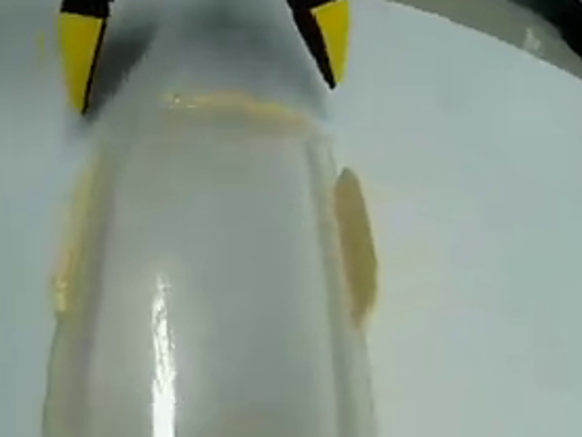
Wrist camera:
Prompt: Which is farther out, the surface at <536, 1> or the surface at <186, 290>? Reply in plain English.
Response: I think the surface at <536, 1>.

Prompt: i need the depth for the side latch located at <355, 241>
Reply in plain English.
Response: Estimated at 19.7 cm.

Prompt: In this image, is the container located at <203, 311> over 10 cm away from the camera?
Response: yes

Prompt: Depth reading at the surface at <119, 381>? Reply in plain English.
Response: 13.2 cm.

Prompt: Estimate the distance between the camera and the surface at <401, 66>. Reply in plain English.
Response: Depth: 32.5 cm.

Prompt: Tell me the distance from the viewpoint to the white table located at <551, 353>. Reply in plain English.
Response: Somewhere near 19.4 cm.

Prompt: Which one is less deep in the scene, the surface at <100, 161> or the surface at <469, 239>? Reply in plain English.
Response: The surface at <100, 161> is the nearer one.

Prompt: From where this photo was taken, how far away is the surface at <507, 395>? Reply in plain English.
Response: Around 17.1 cm.

